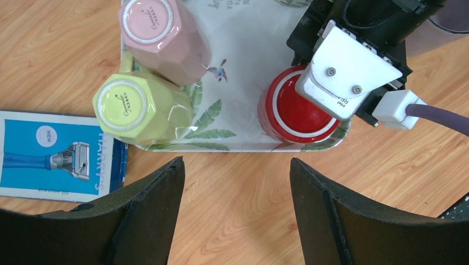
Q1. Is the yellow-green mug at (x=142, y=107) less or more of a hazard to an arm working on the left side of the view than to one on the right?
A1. More.

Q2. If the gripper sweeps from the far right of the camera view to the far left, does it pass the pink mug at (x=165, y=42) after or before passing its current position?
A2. After.

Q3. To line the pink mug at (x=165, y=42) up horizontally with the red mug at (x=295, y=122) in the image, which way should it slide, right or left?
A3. Right.

